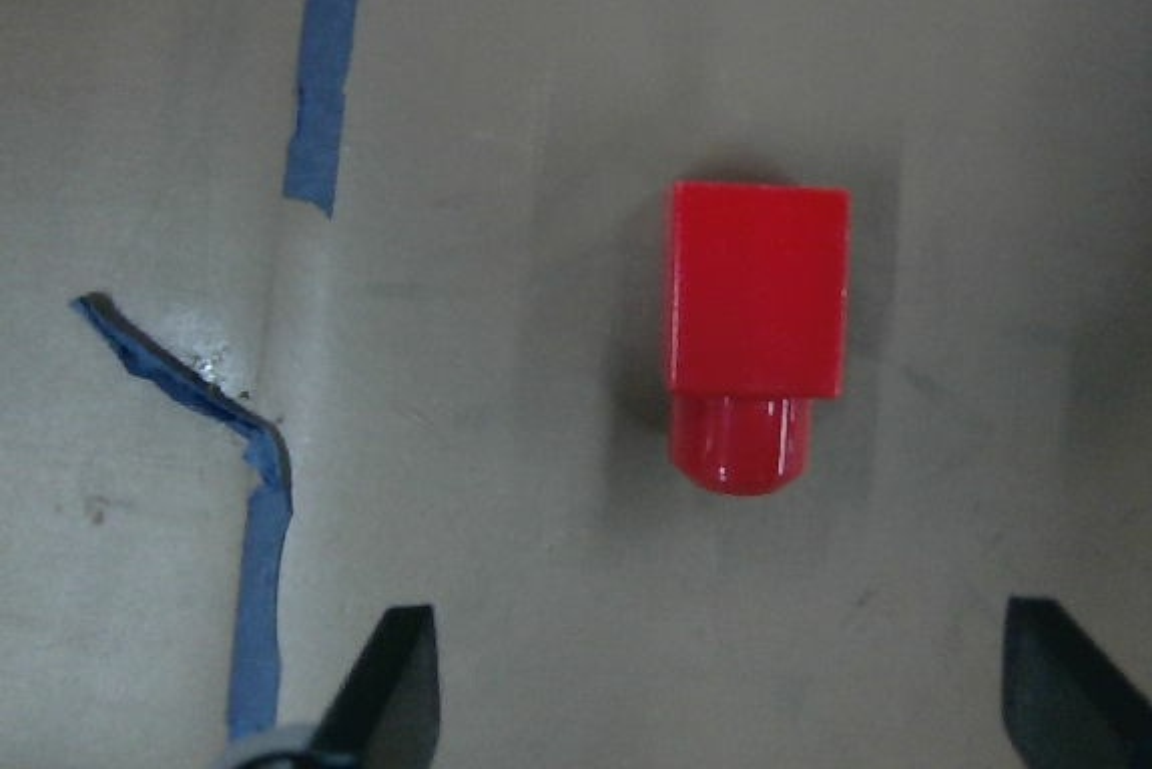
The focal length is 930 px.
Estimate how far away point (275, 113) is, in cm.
18.7
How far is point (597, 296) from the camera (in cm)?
19.4
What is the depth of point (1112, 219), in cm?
19.9
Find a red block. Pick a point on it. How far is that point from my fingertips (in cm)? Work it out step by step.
Where the fingertips would meet: at (715, 623), depth ≈ 16.0 cm
Red block: at (755, 308), depth ≈ 16.3 cm
Forward = object depth - fingertip depth = 16.3 - 16.0 = 0.3 cm
Right of the fingertips ≈ 0.7 cm
Down from the fingertips ≈ -5.4 cm
Distance = √(forward² + right² + down²) = √(0.3² + 0.7² + (-5.4)²) = 5.5 cm
